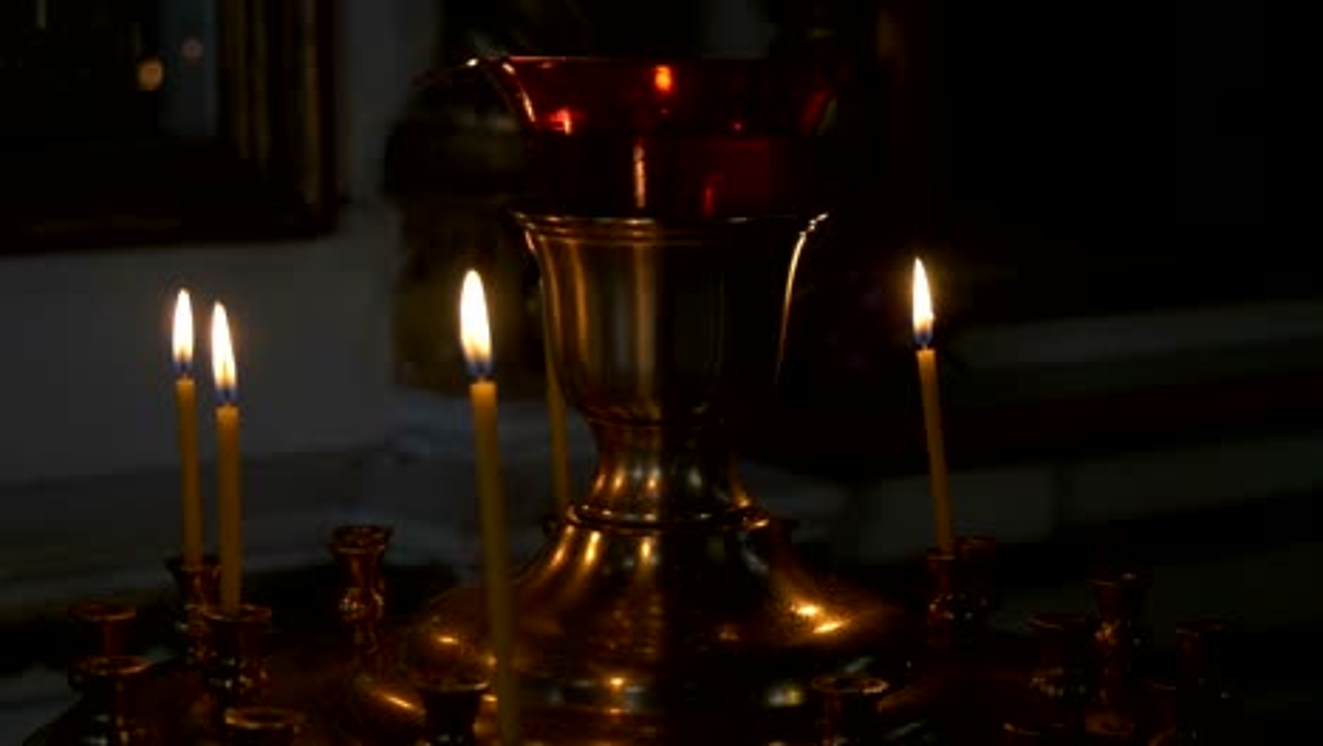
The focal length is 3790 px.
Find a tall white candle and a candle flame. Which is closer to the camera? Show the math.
Tall white candle: pixel (931, 408), depth ≈ 130.5 cm
Candle flame: pixel (476, 326), depth ≈ 110.2 cm
Depths: 110.2 < 130.5
Answer: candle flame
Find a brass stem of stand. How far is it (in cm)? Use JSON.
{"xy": [360, 580], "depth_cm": 129.0}
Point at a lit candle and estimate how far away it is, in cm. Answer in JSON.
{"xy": [227, 462], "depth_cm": 121.5}
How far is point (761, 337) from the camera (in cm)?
117.7
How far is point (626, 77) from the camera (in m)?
1.146
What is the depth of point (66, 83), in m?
1.602
